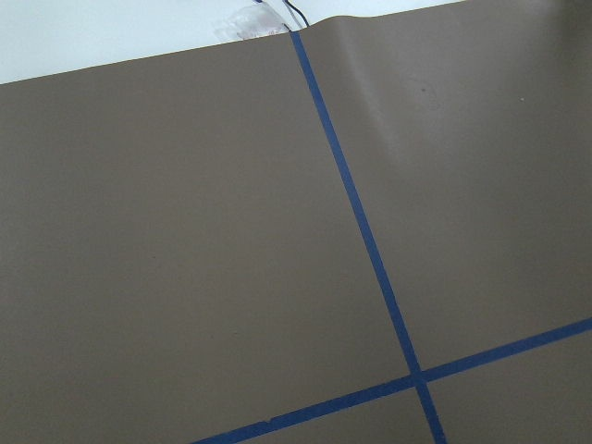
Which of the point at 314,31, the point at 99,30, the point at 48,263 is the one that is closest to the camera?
the point at 48,263

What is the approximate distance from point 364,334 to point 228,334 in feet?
0.400

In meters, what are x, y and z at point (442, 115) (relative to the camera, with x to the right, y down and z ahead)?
(0.163, -0.121, 0.477)

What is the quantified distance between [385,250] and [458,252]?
0.072 m

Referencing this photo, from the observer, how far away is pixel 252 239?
1.360 feet

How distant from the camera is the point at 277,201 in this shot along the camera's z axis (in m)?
0.430

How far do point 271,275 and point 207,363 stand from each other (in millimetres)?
95

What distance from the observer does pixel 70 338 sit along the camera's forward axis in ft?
1.225

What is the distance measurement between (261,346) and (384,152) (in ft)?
0.772

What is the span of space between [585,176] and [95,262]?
0.509 metres

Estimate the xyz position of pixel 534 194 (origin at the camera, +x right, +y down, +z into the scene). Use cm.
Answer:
(24.8, -3.0, 44.8)

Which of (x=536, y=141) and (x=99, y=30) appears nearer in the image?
(x=536, y=141)

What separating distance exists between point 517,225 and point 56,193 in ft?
1.508

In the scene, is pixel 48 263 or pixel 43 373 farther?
pixel 48 263

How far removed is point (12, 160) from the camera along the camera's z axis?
43.1cm

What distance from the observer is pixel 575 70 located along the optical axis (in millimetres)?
510

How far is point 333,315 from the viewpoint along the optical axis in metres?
0.393

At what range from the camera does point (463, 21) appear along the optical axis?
52.8 centimetres

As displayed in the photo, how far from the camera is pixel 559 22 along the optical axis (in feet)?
1.759

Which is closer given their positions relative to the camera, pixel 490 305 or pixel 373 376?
pixel 373 376

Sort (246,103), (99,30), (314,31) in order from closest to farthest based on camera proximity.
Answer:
1. (246,103)
2. (314,31)
3. (99,30)

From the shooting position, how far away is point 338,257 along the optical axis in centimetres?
41.3

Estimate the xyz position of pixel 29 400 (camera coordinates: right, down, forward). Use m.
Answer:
(-0.221, 0.146, 0.354)
